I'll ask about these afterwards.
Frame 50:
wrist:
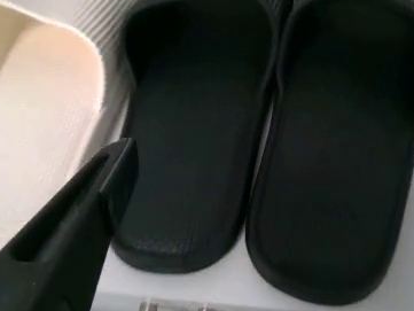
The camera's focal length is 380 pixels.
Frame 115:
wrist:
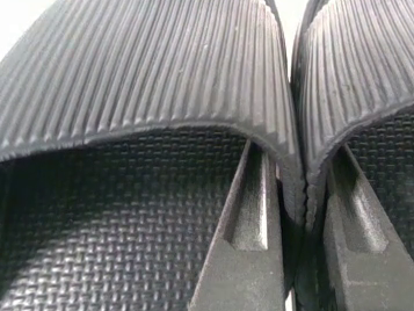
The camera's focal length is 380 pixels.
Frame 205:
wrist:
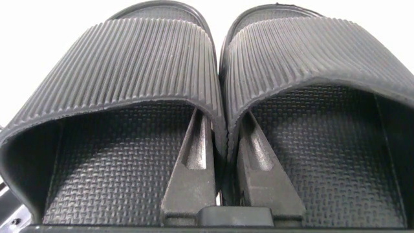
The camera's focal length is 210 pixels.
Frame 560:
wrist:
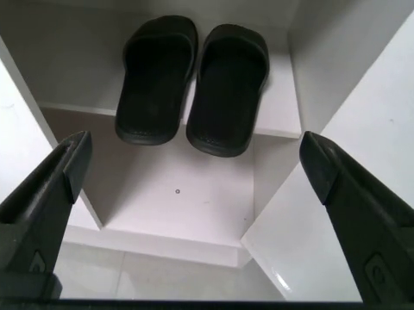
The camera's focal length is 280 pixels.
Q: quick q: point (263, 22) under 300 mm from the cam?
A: no
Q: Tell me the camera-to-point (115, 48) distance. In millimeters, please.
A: 358 mm
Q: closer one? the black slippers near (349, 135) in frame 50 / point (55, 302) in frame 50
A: point (55, 302) in frame 50
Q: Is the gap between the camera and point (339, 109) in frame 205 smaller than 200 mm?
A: yes
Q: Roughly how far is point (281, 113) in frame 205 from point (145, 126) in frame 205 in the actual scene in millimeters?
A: 74 mm
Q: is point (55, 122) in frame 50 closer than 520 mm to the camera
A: yes
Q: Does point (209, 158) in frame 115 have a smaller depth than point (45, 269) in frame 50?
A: no
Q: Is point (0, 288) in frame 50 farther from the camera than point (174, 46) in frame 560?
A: no
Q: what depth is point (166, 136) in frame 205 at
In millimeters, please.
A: 108 mm
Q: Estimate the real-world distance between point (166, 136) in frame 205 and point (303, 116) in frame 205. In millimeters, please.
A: 77 mm
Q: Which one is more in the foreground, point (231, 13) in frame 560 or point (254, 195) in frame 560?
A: point (231, 13) in frame 560
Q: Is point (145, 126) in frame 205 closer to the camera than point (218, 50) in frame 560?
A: yes
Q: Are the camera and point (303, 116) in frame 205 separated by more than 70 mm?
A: yes
